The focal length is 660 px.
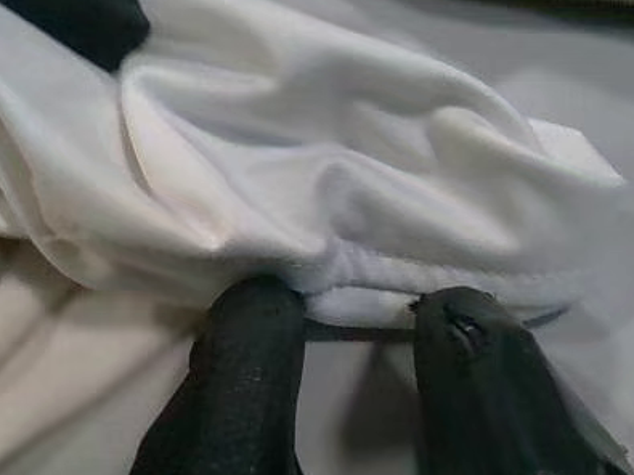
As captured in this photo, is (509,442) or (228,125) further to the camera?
(228,125)

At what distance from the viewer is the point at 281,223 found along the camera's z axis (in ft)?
0.32

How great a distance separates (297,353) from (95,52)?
0.07 metres

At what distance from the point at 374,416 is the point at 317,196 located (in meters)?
0.04

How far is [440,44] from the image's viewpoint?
0.18 metres

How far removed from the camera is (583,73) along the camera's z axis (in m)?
0.17

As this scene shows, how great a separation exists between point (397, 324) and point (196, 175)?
0.04 m

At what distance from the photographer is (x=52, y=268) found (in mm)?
110

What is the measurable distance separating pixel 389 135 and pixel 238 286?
3.8cm

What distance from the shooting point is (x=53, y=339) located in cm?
10.4

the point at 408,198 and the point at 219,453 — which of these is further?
the point at 408,198

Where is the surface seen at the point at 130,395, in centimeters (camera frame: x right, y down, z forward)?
(-2.9, 2.5, 10.1)

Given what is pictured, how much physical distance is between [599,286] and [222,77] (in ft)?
0.26

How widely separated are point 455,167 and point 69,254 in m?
0.06

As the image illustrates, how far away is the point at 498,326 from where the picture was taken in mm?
83

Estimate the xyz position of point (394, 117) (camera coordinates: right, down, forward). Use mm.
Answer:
(13, -20, 110)

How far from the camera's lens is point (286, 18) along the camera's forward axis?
10.6cm

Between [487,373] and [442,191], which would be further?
[442,191]

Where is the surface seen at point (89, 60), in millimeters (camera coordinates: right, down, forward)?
(-39, -30, 111)

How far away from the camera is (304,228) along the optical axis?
99mm

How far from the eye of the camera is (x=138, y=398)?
0.10 metres
